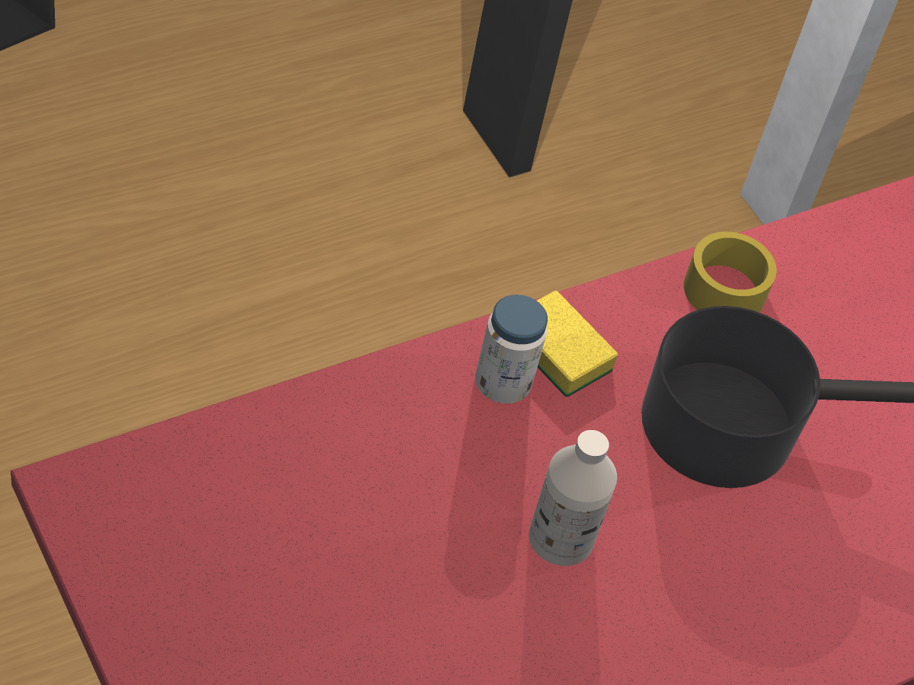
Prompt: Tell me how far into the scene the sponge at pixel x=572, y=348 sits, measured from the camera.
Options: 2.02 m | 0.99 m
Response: 2.02 m

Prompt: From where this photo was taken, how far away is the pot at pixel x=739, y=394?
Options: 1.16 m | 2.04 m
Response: 2.04 m

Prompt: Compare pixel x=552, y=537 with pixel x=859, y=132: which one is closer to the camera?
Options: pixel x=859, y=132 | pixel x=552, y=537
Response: pixel x=552, y=537

